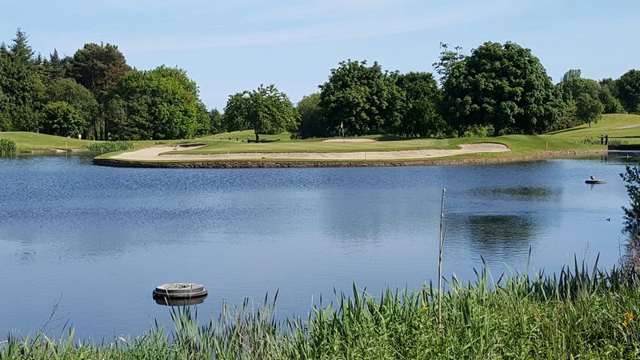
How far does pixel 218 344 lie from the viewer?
989 cm

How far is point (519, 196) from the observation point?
119ft

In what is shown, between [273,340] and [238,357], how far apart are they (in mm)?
678

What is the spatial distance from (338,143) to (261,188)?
32483 millimetres

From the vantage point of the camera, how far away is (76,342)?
41.8ft

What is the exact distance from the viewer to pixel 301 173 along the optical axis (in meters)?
51.9

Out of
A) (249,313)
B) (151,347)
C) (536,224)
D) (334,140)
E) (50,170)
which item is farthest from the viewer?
(334,140)

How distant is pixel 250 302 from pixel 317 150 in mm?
49087

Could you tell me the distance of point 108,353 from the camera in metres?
10.1

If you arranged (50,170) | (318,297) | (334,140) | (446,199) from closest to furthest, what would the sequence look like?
(318,297) → (446,199) → (50,170) → (334,140)

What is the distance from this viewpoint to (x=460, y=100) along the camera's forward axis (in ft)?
256

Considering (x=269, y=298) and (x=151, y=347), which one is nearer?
(x=151, y=347)

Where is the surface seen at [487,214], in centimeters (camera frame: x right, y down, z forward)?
(606, 123, 2962)

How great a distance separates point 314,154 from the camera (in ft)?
205

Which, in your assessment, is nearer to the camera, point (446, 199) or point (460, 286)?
point (460, 286)

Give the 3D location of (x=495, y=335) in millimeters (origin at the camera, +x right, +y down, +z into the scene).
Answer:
(2125, 1883, 9922)

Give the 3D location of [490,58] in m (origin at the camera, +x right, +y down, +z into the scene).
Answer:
(16.64, -11.81, 79.88)

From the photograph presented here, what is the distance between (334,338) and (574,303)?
12.6 ft

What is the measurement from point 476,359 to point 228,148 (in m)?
58.2

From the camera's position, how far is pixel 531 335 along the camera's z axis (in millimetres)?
10023

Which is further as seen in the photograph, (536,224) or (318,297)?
(536,224)

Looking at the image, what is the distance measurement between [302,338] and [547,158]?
6091 centimetres

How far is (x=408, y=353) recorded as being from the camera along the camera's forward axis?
383 inches
